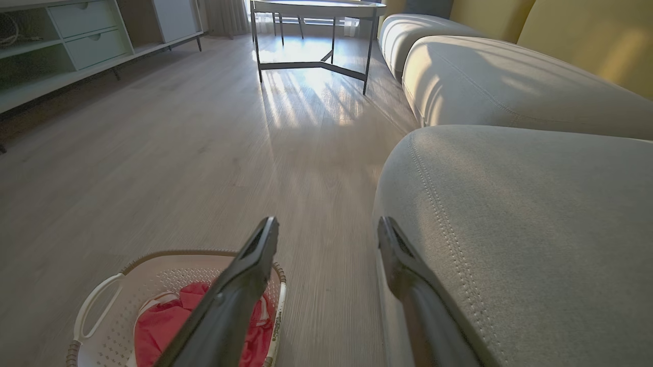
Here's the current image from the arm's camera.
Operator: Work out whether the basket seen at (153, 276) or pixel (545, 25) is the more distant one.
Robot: Pixel (545, 25).
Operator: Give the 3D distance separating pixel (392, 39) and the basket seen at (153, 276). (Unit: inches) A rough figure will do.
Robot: Roughly 84 in.
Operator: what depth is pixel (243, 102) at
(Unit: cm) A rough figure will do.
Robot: Roughly 146 cm.
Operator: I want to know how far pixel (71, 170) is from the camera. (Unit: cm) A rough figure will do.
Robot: Roughly 92 cm.
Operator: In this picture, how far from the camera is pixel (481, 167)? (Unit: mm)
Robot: Roughly 322 mm.
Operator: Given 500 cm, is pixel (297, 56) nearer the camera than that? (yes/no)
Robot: Yes.
